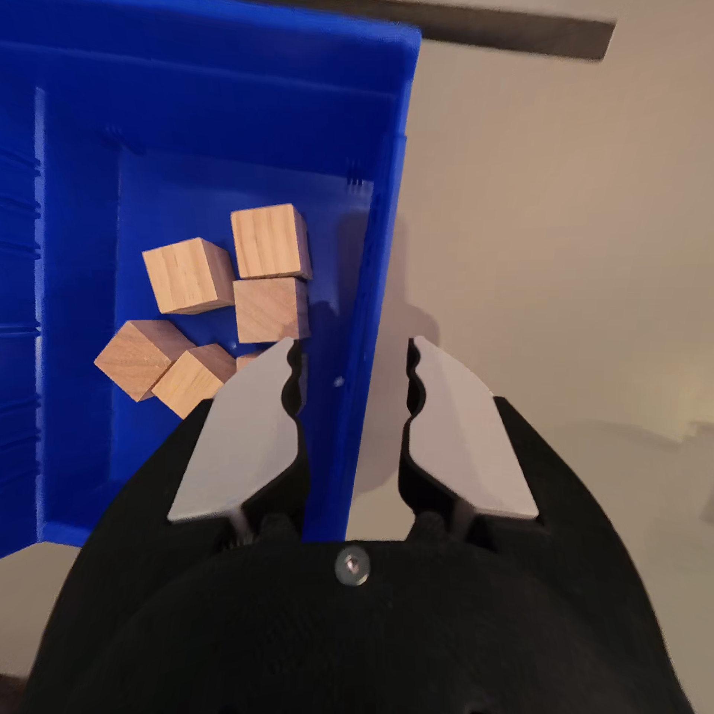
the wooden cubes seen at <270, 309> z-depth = 19 centimetres.
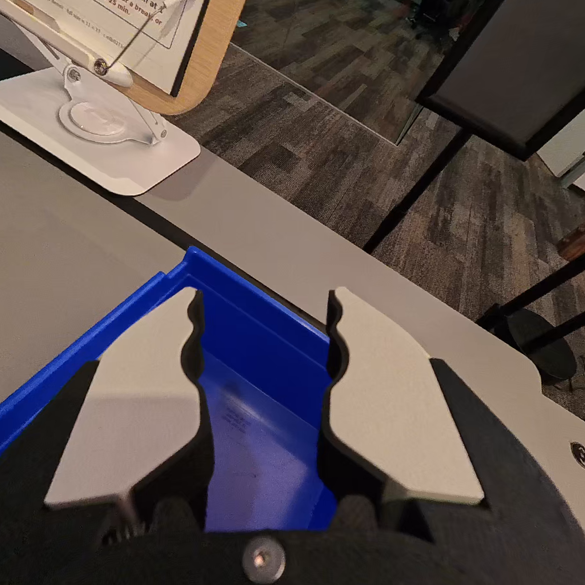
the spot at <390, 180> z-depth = 227 centimetres.
